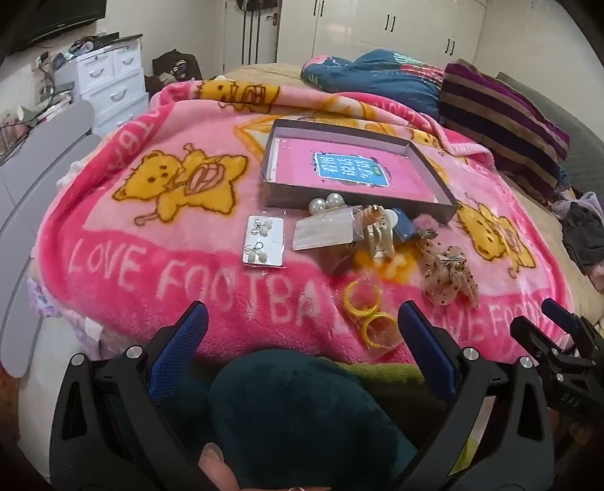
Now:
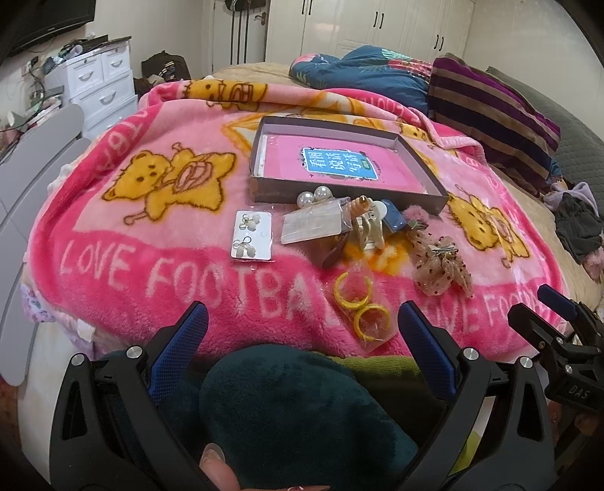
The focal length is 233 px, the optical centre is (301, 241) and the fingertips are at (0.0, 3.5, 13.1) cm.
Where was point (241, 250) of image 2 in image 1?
[253, 255]
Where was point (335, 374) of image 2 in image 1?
[343, 380]
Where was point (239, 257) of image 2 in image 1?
[251, 262]
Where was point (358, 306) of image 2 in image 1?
[367, 314]
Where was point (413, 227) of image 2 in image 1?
[423, 237]
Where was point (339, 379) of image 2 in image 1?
[346, 385]
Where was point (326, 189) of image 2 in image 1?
[338, 197]
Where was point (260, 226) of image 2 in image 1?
[272, 232]
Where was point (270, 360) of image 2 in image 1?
[280, 365]
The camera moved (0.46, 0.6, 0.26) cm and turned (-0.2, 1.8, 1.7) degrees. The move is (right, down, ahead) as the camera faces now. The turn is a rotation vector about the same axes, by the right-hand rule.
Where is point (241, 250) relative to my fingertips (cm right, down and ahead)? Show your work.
In image 1: (253, 255)
Lens distortion: small
With the camera's turn undone = (253, 255) rotated by (0.2, -1.8, -1.7) degrees = (246, 256)
Disparity in y = 256 - 250 = 6 px, too small to triangulate
Estimated depth ≈ 22.8 cm
Right of the camera ≈ -6.0 cm
Down from the camera ≈ 1.0 cm
Offset = (right, down, depth) - fingertips = (-6.0, 1.0, 22.8) - (0.0, 3.5, 13.1) = (-6.0, -2.5, 9.7) cm
Would the fingertips close on that exact spot? no
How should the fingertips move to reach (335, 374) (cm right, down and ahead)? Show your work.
In image 1: (343, 380)
Lens distortion: too large to triangulate
Estimated depth ≈ 16.1 cm
Right of the camera ≈ 2.7 cm
Down from the camera ≈ 10.5 cm
Offset = (right, down, depth) - fingertips = (2.7, 10.5, 16.1) - (0.0, 3.5, 13.1) = (2.7, 7.0, 3.0) cm
Would the fingertips close on that exact spot? no
